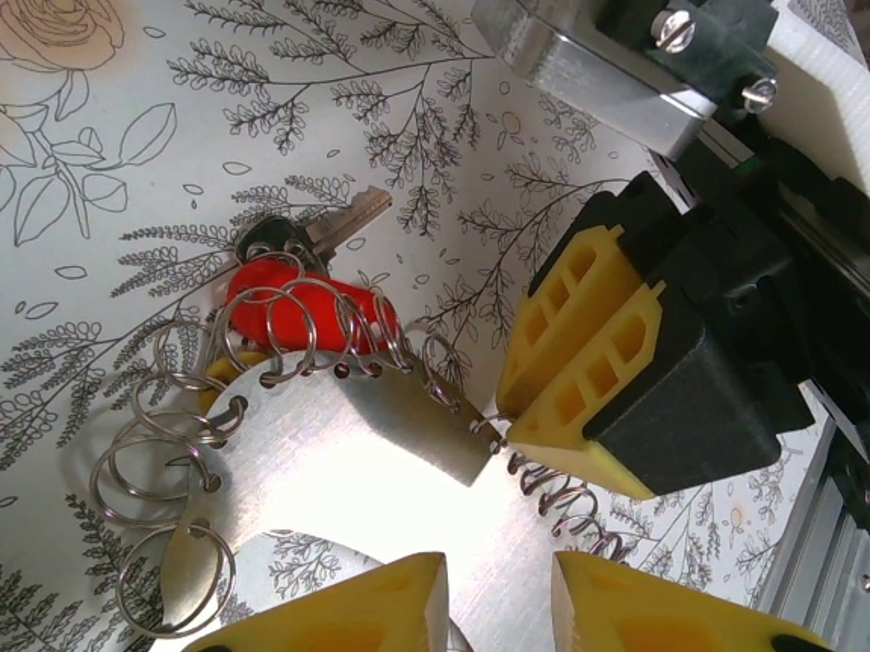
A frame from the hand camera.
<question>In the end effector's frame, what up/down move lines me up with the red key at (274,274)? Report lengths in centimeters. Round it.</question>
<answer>up: 3</answer>
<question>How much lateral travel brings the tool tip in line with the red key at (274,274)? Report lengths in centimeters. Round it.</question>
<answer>left: 6</answer>
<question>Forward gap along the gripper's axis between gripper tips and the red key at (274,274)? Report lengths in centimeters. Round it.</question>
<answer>7</answer>
